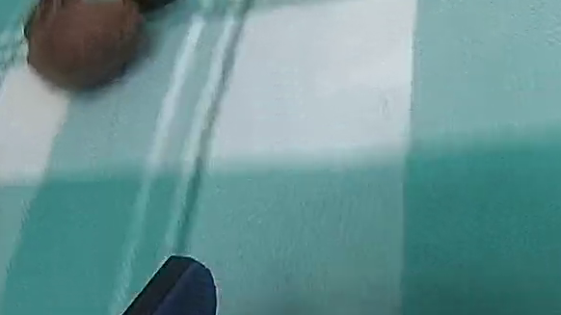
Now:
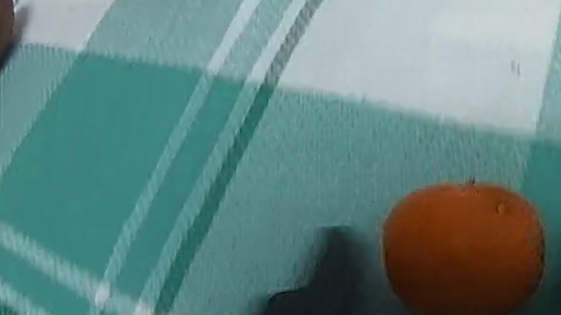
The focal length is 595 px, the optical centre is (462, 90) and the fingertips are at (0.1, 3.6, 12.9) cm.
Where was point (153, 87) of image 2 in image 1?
[107, 191]
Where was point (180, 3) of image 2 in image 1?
[113, 117]
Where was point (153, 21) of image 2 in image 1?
[94, 137]
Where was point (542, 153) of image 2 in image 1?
[415, 170]
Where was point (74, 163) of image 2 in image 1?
[58, 268]
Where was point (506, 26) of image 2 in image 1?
[372, 73]
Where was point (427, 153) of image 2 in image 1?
[329, 192]
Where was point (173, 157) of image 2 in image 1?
[137, 243]
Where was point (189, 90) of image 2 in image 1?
[136, 187]
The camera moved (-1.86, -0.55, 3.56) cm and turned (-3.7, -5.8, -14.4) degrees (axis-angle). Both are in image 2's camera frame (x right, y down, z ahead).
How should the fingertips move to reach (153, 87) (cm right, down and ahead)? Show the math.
Same point in image 1: (107, 191)
Lens distortion: too large to triangulate
Depth by eye ≈ 17.1 cm
Right of the camera ≈ -9.8 cm
Down from the camera ≈ -0.1 cm
Offset = (right, down, depth) - fingertips = (-9.8, -0.1, 17.1) - (0.1, 3.6, 12.9) = (-9.9, -3.7, 4.2) cm
If I closed now, would that point be between the fingertips? no
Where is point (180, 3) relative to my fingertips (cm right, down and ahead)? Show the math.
Same point in image 1: (113, 117)
Lens distortion: too large to triangulate
Depth by eye ≈ 19.3 cm
Right of the camera ≈ -10.0 cm
Down from the camera ≈ -3.1 cm
Offset = (right, down, depth) - fingertips = (-10.0, -3.1, 19.3) - (0.1, 3.6, 12.9) = (-10.1, -6.7, 6.4) cm
If I closed now, would that point be between the fingertips? no
